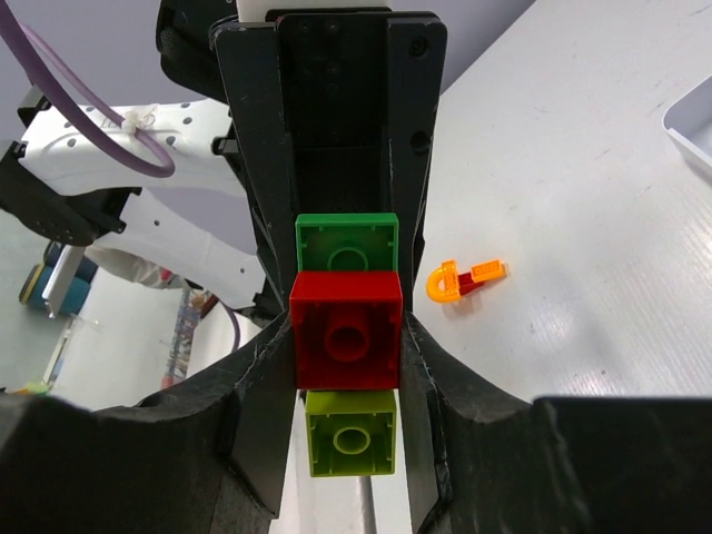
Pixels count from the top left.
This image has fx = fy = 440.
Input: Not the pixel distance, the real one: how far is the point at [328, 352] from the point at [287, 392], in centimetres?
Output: 1.7
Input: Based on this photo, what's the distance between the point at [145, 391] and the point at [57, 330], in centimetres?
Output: 65.4
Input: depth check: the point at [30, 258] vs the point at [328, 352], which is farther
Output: point at [30, 258]
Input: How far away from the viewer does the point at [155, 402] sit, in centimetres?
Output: 7.2
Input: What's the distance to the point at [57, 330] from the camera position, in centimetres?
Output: 239.2
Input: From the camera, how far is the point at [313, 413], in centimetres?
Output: 13.6
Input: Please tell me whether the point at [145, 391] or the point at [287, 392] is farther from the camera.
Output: point at [145, 391]
